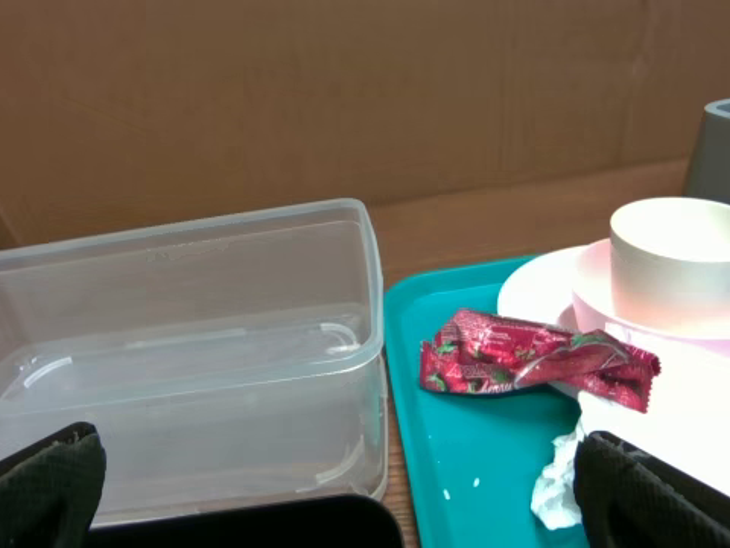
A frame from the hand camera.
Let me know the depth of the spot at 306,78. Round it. Its depth is about 0.52 m.
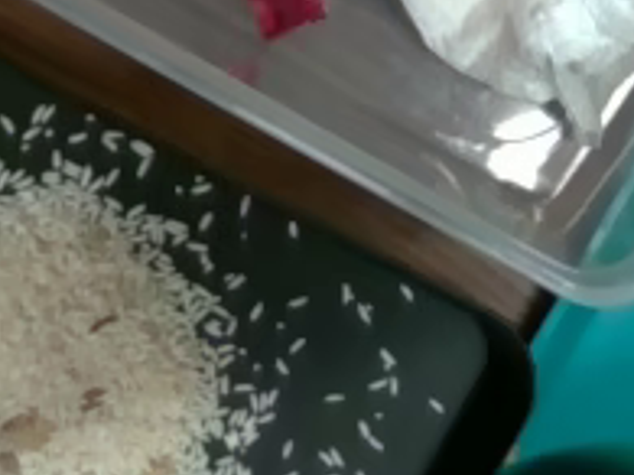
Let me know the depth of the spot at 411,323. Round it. Its depth is about 0.35 m.
